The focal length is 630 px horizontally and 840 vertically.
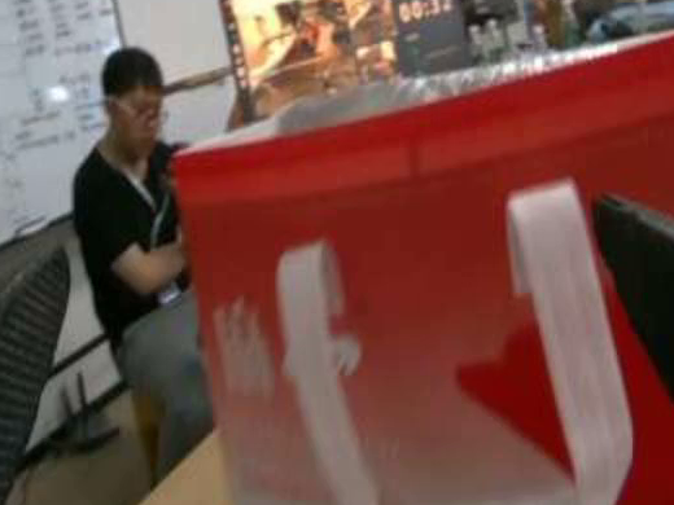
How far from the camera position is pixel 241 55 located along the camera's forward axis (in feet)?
4.497

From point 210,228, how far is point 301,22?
3.960ft

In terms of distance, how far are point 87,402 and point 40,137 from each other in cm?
90.2

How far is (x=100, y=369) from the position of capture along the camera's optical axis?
274.2 cm

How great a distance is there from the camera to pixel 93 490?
2.278 metres

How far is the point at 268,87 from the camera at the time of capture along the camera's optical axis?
4.524 feet

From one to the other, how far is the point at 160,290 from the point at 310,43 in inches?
34.15

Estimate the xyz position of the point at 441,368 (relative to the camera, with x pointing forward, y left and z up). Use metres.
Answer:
(0.234, -0.037, -0.031)

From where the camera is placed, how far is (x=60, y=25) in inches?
94.43

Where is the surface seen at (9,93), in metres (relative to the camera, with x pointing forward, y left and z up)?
(2.205, 1.221, 0.443)

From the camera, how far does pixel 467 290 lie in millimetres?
222

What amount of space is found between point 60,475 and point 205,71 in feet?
5.205

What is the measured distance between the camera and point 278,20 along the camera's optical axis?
138.5 cm

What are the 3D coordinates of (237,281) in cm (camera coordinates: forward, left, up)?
(25.7, 4.1, -0.9)

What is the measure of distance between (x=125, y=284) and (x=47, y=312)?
6.164 ft

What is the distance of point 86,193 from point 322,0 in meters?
0.890

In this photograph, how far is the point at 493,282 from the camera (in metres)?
0.223

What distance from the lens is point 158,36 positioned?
290.5 centimetres
